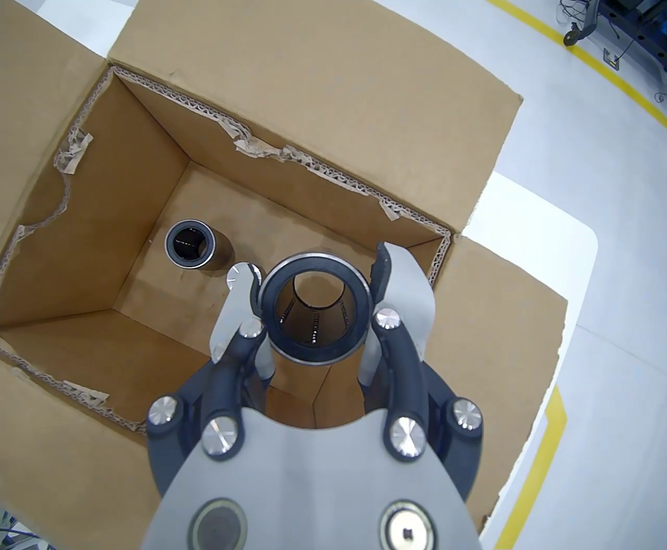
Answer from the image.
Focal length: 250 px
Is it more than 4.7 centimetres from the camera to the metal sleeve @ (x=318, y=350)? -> yes
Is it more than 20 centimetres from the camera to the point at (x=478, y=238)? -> yes
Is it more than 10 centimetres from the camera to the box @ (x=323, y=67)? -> yes
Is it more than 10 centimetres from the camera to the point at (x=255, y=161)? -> yes
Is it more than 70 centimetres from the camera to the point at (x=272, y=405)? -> no
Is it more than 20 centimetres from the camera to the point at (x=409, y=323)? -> no
